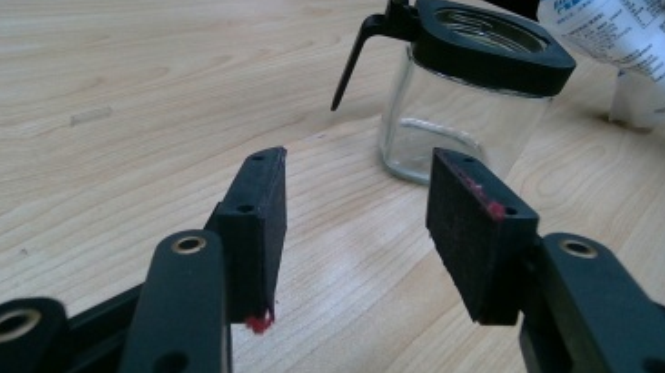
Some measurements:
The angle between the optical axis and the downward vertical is 49 deg.
